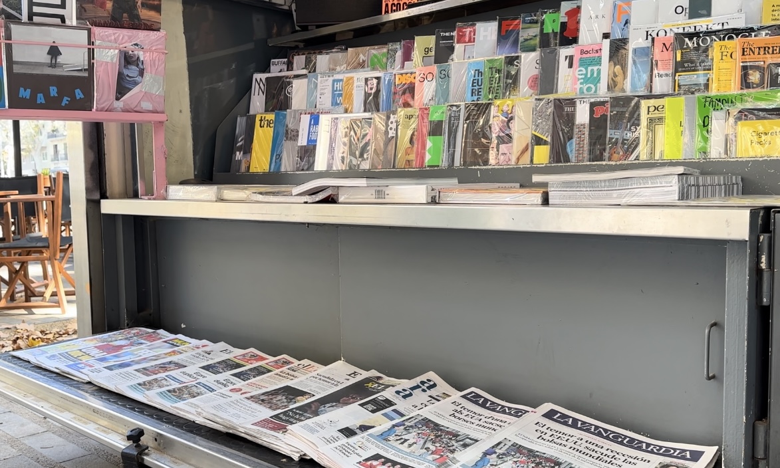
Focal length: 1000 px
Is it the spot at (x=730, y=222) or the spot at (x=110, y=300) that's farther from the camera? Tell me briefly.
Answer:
The spot at (x=110, y=300) is the more distant one.
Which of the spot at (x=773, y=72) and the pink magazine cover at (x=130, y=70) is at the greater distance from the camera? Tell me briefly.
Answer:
I think the pink magazine cover at (x=130, y=70).
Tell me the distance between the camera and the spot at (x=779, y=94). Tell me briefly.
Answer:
It's roughly 2.47 m from the lens.
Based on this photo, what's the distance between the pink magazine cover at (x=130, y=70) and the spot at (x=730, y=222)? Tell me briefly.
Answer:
About 1.94 m.
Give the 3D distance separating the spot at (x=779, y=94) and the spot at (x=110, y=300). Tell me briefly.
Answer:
Roughly 2.26 m in a straight line.
